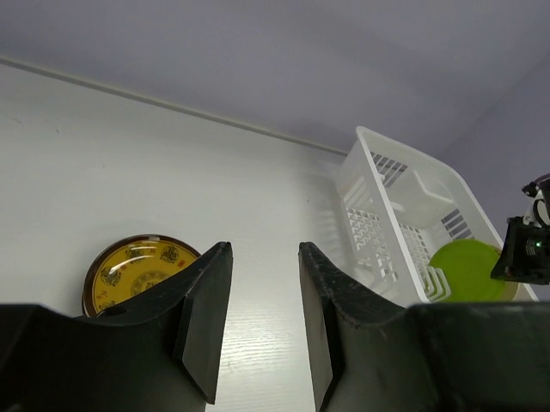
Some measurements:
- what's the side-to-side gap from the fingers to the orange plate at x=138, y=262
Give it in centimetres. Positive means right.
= -16.4
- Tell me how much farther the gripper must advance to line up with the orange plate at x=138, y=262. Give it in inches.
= 5.1
